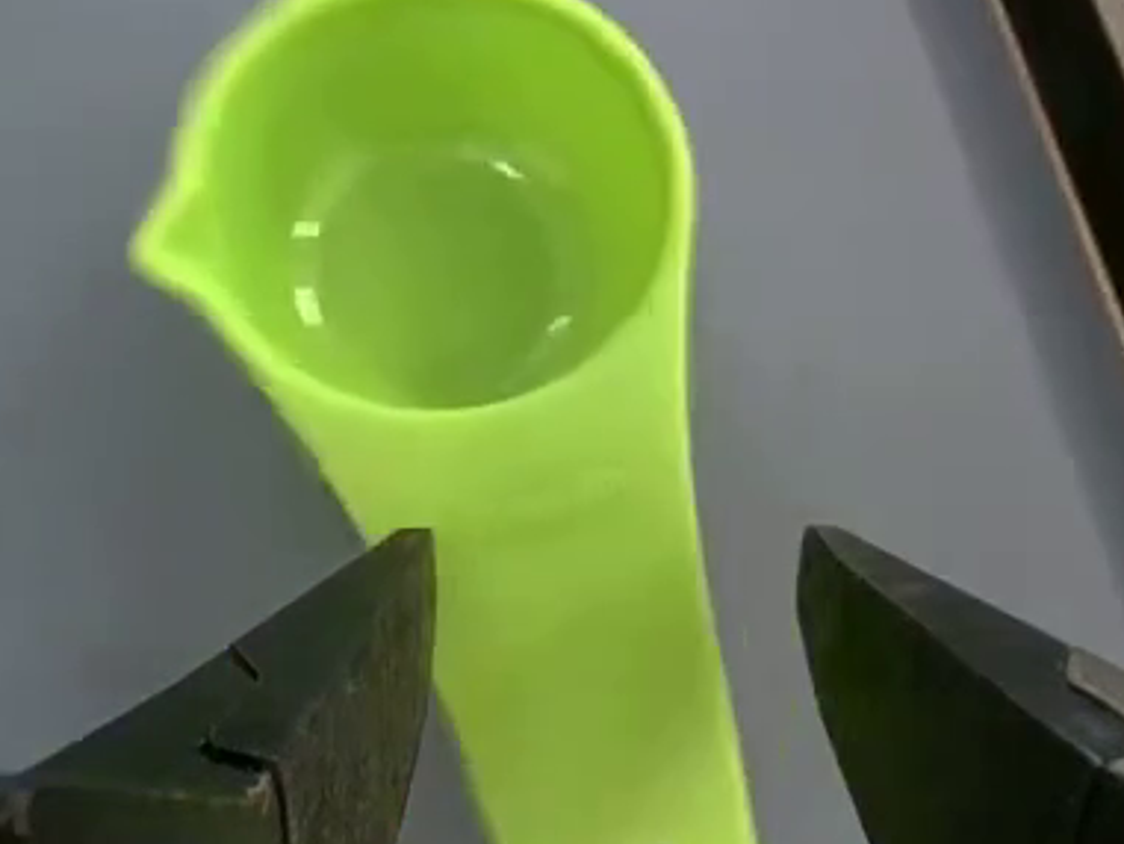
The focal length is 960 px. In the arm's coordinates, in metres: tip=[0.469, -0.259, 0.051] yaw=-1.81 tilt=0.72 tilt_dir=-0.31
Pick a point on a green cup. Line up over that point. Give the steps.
Green cup: pixel (420, 225)
Where the gripper would land: (634, 583)
Offset right in the image ≈ -0.028 m
Offset up in the image ≈ 0.057 m
Image right, in the arm's axes = (cos(yaw), sin(yaw)) = (cos(-1.81), sin(-1.81)) = (-0.237, -0.972)
Image up, in the arm's axes = (-sin(yaw), cos(yaw)) = (0.972, -0.237)
Move = offset right * image right + offset up * image up = -0.028 * (-0.237, -0.972) + 0.057 * (0.972, -0.237) = (0.062, 0.014) m
Goal = tip + move = (0.469, -0.259) + (0.062, 0.014) = (0.531, -0.245) m
Distance to move = sqrt(0.062^2 + 0.014^2) = 0.064 m
Lined up already (within 0.02 m)? 0.064 >= 0.02, so no
